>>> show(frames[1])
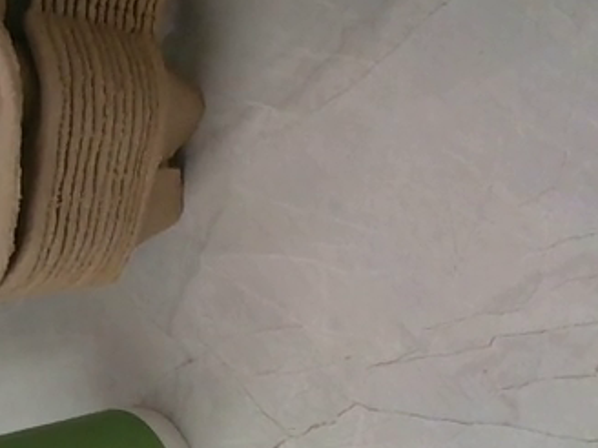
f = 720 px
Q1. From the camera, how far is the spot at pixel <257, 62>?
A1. 0.282 m.

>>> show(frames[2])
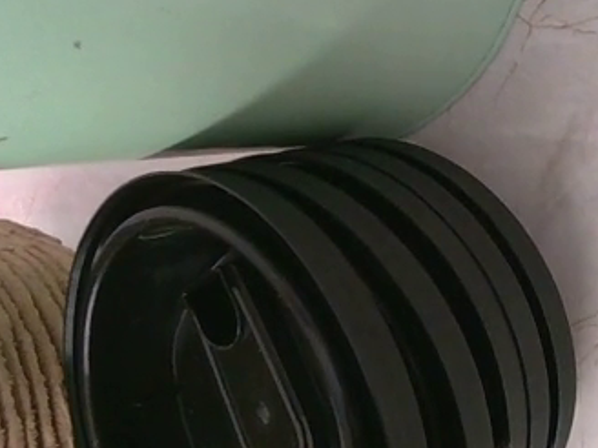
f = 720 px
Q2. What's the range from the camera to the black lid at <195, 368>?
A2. 0.156 m.

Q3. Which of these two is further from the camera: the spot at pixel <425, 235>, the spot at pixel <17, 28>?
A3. The spot at pixel <425, 235>.

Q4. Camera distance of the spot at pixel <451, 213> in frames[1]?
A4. 0.240 m.

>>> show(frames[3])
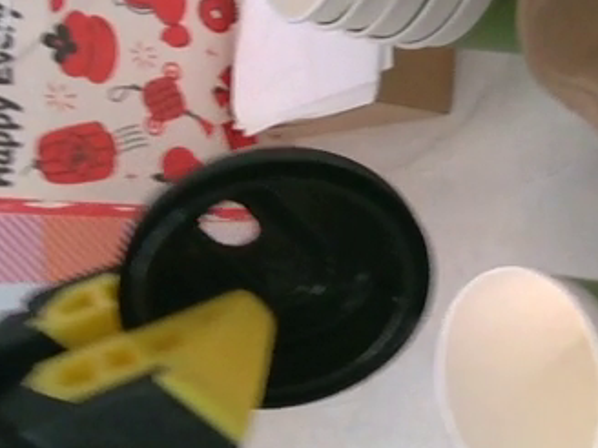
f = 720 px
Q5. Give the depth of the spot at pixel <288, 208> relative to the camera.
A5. 0.200 m.

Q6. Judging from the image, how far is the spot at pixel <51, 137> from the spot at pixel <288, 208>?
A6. 0.393 m.

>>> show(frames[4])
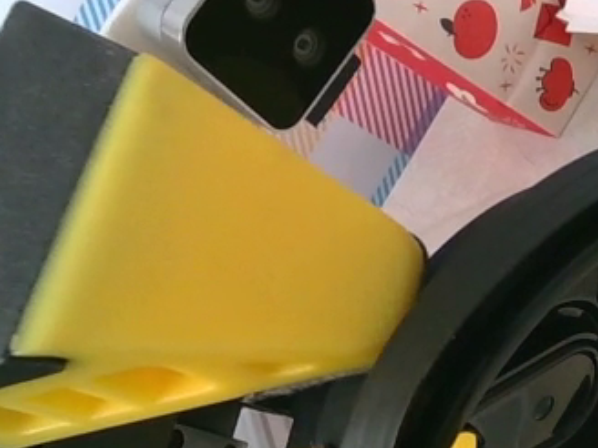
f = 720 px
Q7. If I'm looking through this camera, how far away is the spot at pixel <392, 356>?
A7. 0.074 m.

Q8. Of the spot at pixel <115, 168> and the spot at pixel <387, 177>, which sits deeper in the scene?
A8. The spot at pixel <387, 177>.

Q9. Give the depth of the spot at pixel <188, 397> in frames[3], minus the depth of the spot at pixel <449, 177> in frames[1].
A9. -0.049 m.

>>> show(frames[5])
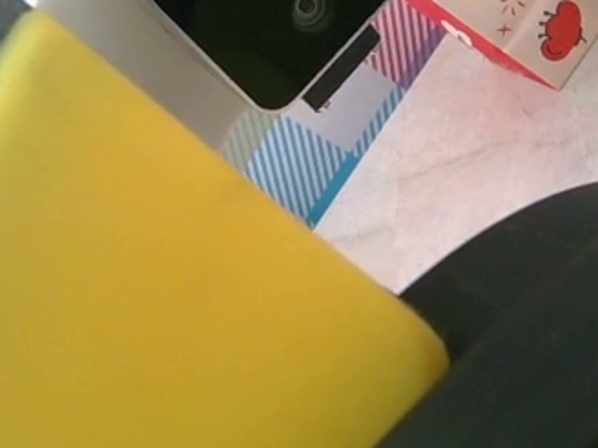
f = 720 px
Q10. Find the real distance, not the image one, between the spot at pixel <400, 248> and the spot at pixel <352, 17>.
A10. 0.427 m.

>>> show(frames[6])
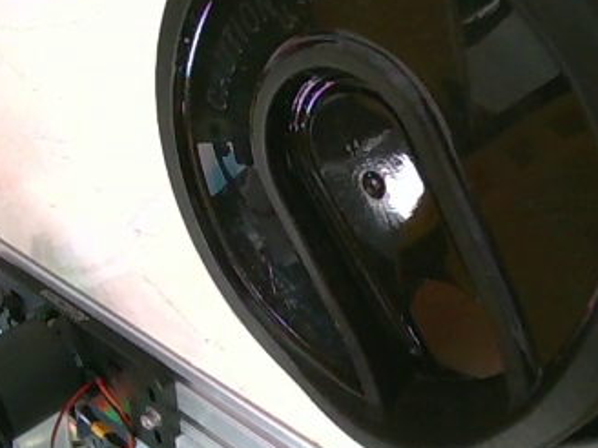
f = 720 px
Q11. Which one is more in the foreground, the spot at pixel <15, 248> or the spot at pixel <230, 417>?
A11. The spot at pixel <230, 417>.

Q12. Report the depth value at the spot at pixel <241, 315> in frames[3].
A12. 0.208 m.

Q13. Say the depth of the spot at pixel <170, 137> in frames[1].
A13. 0.276 m.

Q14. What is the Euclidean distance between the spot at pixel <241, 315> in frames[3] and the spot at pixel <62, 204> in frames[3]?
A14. 0.381 m.

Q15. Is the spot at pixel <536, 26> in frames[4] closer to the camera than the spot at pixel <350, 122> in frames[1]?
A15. Nope.

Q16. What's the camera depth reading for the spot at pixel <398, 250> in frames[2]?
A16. 0.109 m.

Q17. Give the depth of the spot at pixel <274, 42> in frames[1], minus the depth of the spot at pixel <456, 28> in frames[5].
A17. -0.183 m.

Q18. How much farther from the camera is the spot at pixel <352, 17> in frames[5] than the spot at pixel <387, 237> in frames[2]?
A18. 0.031 m.

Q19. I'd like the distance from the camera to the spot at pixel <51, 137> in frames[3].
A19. 0.545 m.

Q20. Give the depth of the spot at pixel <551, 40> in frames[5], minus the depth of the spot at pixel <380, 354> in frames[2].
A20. 0.352 m.

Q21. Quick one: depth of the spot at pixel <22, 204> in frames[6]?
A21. 0.465 m.

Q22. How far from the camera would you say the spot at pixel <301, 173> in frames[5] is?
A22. 0.756 m.

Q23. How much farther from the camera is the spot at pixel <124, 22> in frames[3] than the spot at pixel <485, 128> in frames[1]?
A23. 0.351 m.

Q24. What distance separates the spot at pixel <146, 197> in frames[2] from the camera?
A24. 0.123 m.

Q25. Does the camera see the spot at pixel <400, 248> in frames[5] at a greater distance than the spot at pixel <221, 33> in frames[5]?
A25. Yep.

